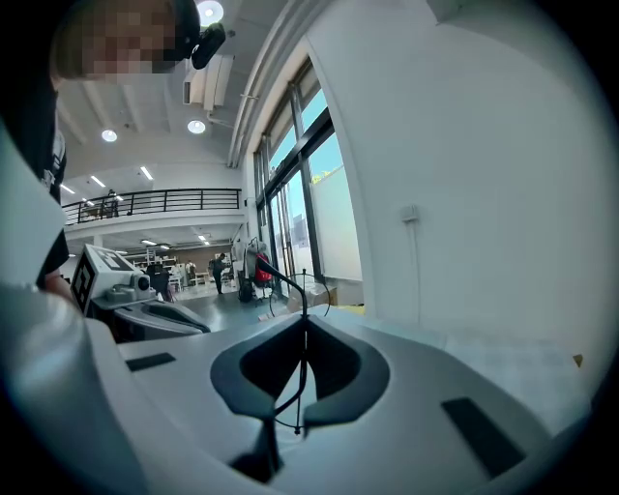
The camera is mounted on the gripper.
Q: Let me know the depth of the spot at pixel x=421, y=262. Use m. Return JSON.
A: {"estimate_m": 0.67}
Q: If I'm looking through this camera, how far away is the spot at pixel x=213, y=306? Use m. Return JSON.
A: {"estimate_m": 3.16}
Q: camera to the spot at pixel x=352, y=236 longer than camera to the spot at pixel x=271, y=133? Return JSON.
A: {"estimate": false}
